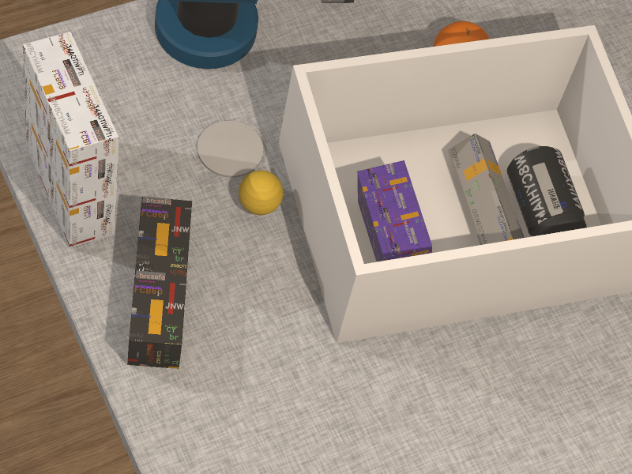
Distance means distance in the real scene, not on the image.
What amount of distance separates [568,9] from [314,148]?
0.55 metres

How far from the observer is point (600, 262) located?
2.07 metres

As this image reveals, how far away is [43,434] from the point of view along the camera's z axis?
2.97 metres

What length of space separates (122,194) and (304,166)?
23.9 centimetres

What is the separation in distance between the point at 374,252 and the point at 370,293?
6.54 inches

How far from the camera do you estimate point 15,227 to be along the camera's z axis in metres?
3.18

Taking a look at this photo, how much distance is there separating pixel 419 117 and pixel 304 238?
234 mm

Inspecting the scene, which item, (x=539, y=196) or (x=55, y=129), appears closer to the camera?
(x=55, y=129)

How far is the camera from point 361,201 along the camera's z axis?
2150mm

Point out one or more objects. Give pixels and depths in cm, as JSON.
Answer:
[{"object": "jar", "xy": [545, 191], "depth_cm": 214.5}]

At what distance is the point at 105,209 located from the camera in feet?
6.76

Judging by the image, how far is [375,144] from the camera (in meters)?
2.24

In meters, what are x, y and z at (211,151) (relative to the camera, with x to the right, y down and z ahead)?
(-0.136, -0.111, 2.199)

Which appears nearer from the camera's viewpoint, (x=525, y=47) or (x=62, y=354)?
(x=525, y=47)

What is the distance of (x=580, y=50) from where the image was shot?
2.19 metres

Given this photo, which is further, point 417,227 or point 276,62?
point 276,62

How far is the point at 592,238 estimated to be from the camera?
2.01 m

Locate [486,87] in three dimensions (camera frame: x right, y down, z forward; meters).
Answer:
(0.222, -0.195, 2.209)
